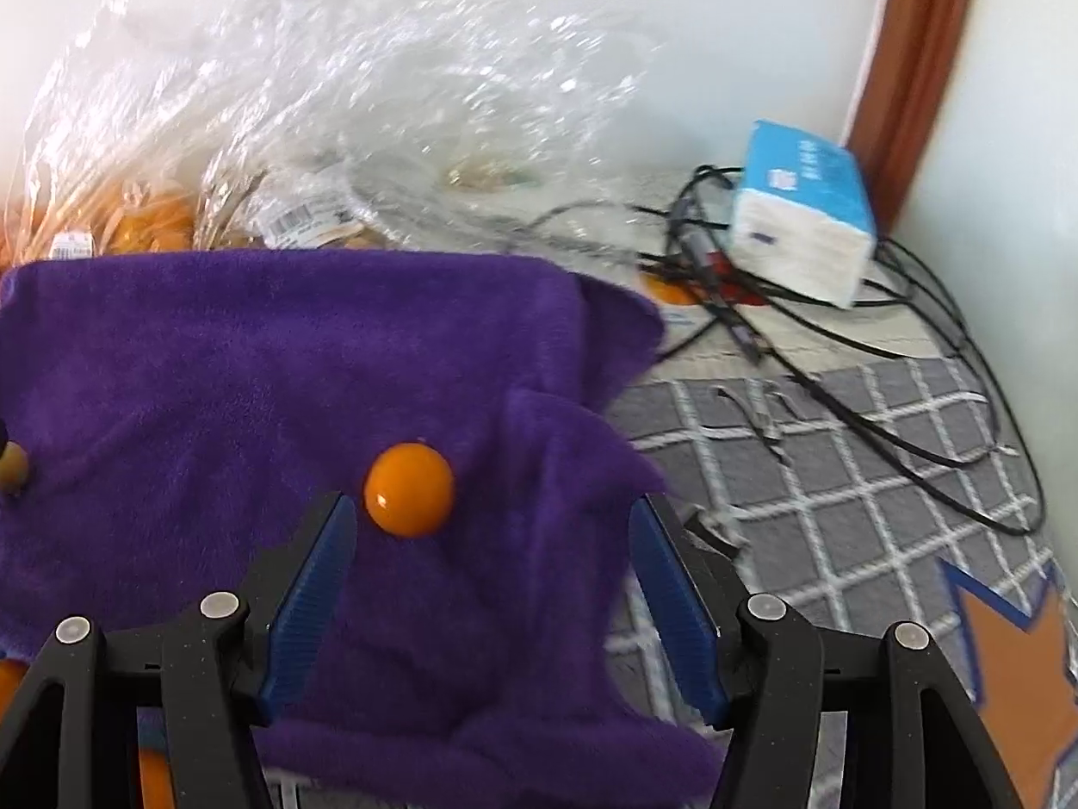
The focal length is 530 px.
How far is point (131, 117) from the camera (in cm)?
26.6
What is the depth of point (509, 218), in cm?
29.9
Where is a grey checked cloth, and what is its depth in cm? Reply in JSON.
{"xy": [827, 468], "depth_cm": 20.7}
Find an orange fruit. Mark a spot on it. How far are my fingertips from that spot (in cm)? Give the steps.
Where the fingertips would meet: pixel (496, 511), depth ≈ 12.9 cm
Orange fruit: pixel (410, 489), depth ≈ 17.2 cm
Forward = object depth - fingertip depth = 17.2 - 12.9 = 4.3 cm
Right of the fingertips ≈ -2.8 cm
Down from the fingertips ≈ 0.5 cm
Straight-line distance = √(forward² + right² + down²) = √(4.3² + (-2.8)² + 0.5²) = 5.2 cm
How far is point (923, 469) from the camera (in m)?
0.20
